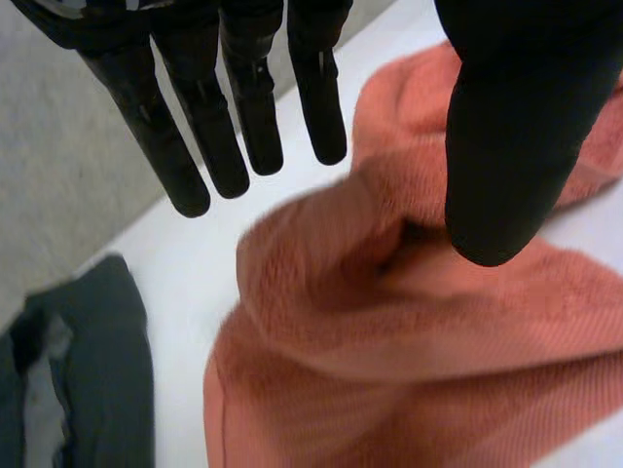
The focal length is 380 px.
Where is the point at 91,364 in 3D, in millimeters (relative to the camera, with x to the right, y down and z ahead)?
(-187, 107, 320)

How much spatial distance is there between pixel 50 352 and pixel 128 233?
0.28 meters

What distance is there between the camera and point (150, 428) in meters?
0.24

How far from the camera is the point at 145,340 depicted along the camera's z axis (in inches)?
12.69

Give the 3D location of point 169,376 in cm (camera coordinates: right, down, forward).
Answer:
(-10.5, 10.3, 27.9)

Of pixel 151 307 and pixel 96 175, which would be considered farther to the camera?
pixel 96 175

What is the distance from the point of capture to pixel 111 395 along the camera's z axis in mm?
282

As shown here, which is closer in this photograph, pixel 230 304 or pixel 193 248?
pixel 230 304

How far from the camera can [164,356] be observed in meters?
0.30

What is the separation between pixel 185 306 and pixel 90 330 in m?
0.10

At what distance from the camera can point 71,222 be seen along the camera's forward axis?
0.55m

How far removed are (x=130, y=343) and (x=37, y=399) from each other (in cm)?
7.4

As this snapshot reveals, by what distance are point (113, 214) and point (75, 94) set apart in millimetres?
173

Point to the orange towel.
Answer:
(389, 331)

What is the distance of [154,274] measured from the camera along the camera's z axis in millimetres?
431

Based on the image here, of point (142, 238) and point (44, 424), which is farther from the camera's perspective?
point (142, 238)

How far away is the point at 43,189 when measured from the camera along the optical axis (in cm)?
52.3

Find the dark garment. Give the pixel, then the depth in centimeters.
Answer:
(88,370), 31.4 centimeters

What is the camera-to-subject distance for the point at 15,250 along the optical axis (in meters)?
0.52
